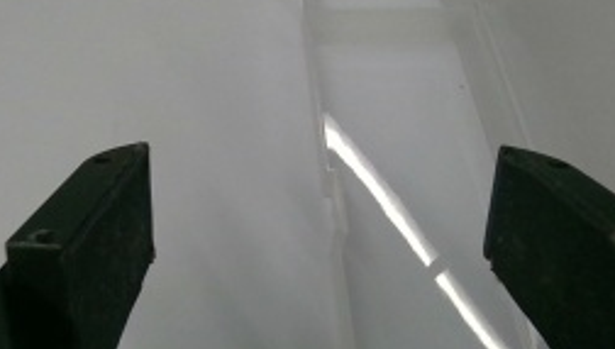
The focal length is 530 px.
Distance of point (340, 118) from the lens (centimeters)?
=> Approximately 21.5 centimeters.
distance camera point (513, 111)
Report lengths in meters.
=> Approximately 0.224 meters.
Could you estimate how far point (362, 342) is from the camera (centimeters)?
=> Approximately 17.4 centimeters.
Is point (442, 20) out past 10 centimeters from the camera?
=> Yep.
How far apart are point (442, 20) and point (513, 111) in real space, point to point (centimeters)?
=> Approximately 5.5 centimeters.
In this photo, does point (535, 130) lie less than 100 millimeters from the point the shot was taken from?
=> Nope.
